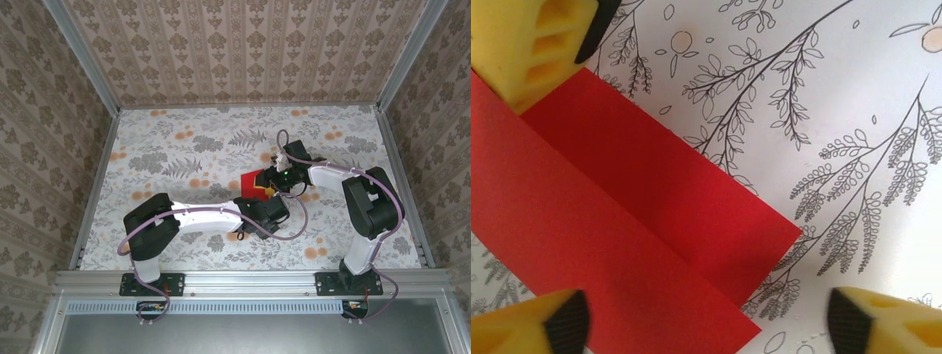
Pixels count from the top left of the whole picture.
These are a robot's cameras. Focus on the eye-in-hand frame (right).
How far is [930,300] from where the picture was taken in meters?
0.11

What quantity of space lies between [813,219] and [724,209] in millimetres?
33

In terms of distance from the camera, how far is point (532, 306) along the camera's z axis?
7.7cm

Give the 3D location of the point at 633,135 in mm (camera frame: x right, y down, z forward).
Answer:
(-31, -17, 138)

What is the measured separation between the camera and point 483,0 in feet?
0.24

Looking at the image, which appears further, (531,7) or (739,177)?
(739,177)

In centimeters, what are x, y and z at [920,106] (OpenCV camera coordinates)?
(7.2, -2.4, 11.2)

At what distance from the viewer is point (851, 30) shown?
117mm

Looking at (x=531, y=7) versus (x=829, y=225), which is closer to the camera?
(x=531, y=7)

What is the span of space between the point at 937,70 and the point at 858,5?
3.5cm

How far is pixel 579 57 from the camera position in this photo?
0.09 metres

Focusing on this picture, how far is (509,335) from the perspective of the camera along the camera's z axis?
66mm

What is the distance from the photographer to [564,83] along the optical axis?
14.5cm

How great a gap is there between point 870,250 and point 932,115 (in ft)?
0.16

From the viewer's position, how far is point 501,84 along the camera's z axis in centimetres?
8.8

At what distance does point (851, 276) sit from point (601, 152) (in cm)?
11.0

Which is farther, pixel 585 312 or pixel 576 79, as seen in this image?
pixel 576 79

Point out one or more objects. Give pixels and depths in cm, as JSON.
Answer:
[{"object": "desk", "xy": [867, 106], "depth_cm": 11.6}]
